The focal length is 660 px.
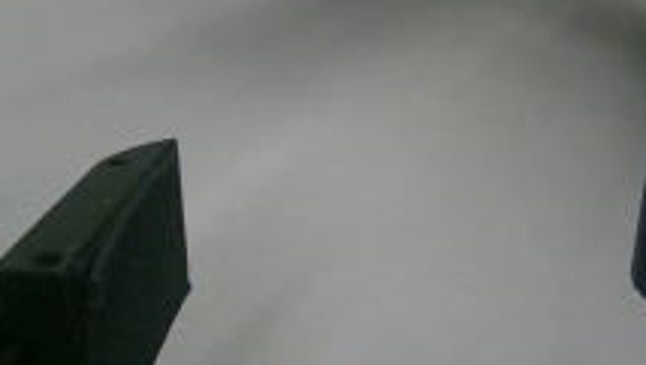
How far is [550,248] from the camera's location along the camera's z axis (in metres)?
0.22

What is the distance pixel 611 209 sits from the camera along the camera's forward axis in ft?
0.79

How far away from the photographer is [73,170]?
0.17 meters

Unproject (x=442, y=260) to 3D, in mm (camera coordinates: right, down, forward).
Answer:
(36, 24, 197)

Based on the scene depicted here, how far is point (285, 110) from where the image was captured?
0.21m

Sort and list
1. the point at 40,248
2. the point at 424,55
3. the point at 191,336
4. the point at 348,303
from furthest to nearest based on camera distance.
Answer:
the point at 424,55
the point at 348,303
the point at 191,336
the point at 40,248

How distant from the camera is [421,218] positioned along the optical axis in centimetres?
20.4

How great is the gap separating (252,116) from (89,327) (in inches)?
5.53

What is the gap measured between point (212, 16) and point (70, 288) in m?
0.17

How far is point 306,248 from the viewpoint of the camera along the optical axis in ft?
0.60

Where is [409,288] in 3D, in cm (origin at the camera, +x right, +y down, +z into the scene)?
(2.5, 3.0, 18.8)

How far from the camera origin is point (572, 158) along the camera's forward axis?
250mm

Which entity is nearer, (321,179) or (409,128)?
(321,179)

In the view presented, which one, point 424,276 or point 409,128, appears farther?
point 409,128

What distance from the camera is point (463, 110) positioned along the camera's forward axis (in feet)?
0.79

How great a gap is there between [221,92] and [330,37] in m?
0.05

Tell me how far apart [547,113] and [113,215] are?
221mm

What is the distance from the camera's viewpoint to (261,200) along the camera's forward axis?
18.6 centimetres

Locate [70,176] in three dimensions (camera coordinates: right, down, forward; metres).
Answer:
(-0.064, -0.002, 0.169)

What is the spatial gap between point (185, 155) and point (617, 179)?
169 millimetres

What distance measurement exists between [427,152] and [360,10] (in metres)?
0.07

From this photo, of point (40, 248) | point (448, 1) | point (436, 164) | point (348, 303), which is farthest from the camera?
point (448, 1)

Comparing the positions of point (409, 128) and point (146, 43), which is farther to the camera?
point (409, 128)
